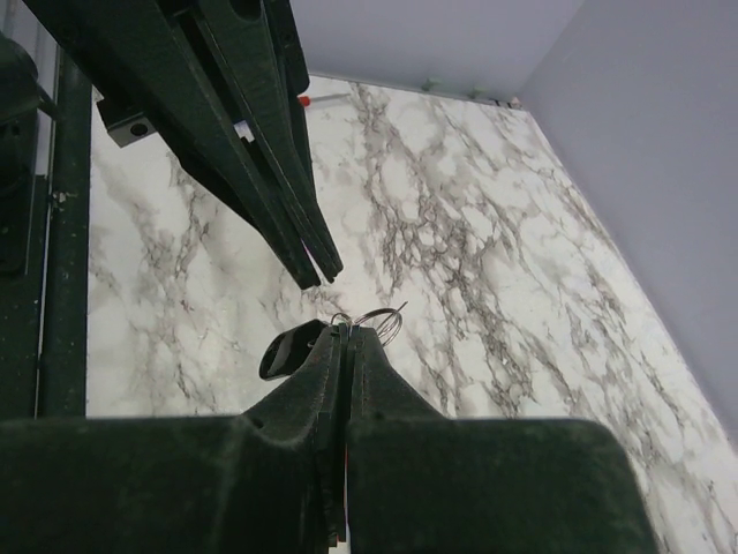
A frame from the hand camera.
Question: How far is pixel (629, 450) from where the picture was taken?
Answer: Maybe 49.9 centimetres.

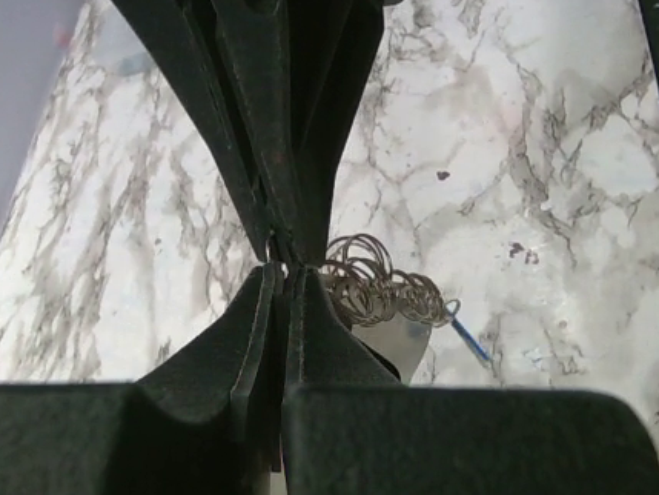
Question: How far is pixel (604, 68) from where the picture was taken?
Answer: Maybe 38.8 centimetres.

